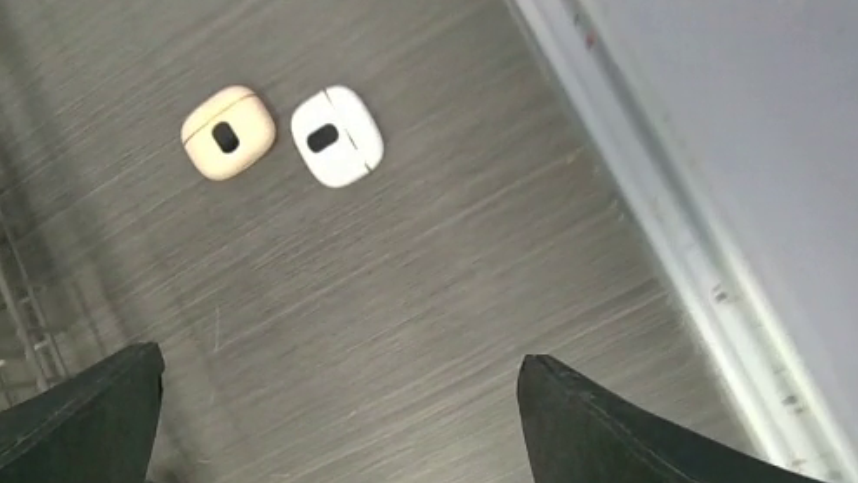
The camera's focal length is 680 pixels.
[request] Check whether the beige case near x=233, y=106 measures more than 5 in from side to side.
[A] No
[B] Yes
[reply] A
[request] camera to the beige case near x=233, y=106 distance pls
[A] 15.3 in
[B] 10.0 in
[C] 6.6 in
[D] 23.3 in
[reply] A
